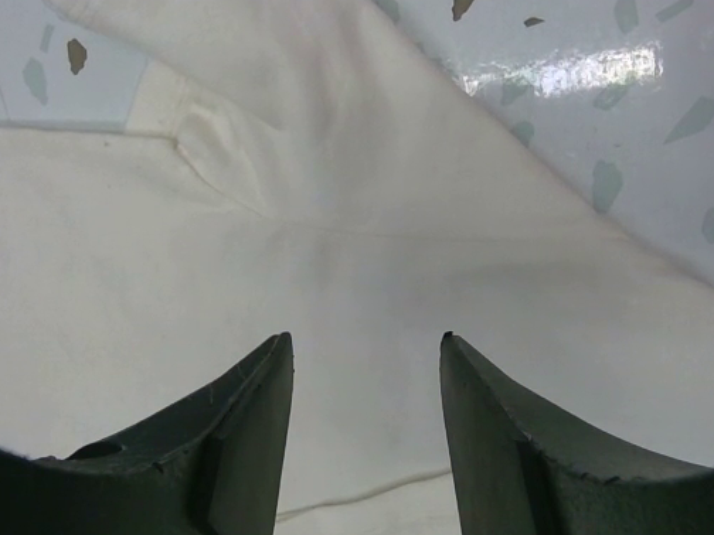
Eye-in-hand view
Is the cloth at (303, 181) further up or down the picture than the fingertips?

Up.

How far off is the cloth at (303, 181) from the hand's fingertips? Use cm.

8.3 centimetres.

